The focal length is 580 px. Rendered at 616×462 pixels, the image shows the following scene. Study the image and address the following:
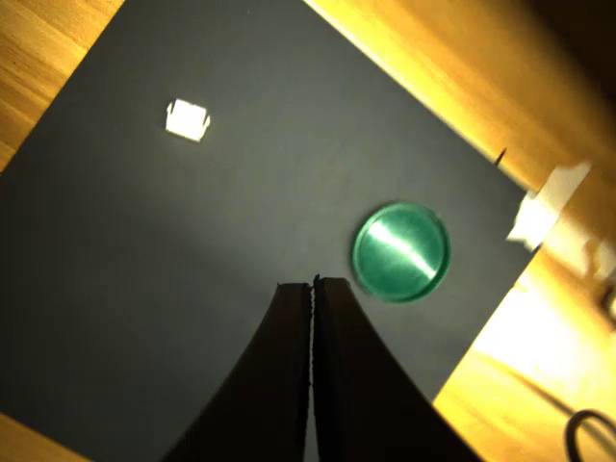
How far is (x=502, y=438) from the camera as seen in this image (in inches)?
16.18

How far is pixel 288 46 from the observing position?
37.4cm

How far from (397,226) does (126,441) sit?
224 mm

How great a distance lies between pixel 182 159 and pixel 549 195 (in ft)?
0.806

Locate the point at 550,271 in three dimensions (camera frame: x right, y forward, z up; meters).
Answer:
(0.166, 0.404, -0.028)

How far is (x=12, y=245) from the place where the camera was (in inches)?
14.35

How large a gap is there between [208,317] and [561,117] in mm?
269

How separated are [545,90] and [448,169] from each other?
0.082m

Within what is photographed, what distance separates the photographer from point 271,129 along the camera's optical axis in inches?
14.93

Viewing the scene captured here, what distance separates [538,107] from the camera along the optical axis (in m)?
0.392

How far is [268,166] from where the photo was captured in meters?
0.381

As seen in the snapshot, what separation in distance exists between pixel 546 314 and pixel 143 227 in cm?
27.8

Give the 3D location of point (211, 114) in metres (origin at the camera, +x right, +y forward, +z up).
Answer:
(-0.062, 0.372, 0.074)

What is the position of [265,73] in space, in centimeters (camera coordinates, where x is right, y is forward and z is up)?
(-2.8, 37.4, 10.0)

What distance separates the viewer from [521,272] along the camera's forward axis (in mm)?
403

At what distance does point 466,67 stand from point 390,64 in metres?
0.052

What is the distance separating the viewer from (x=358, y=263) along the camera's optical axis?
1.275 ft

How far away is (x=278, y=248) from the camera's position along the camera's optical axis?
0.386 m
